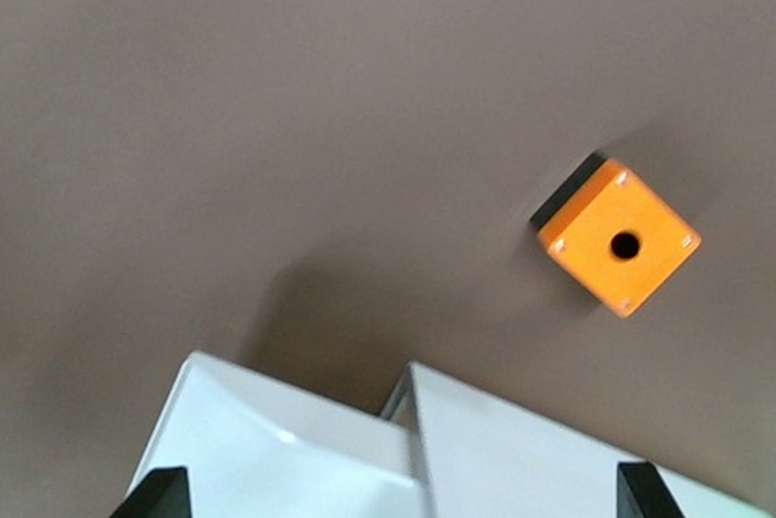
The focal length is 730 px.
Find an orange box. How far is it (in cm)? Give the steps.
Position in the image: (606, 229)
Opposite edges: (561, 185), (662, 280)
Apparent span = √((662 − 561)² + (280 − 185)²) = 139 px
Physical span ≈ 9.8 cm
Distance = focal length × physical span / apparent span = 730 × 9.8 / 139 = 51.5 cm
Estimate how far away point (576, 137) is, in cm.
51.5
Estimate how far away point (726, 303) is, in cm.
56.7
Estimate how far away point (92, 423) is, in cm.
54.3
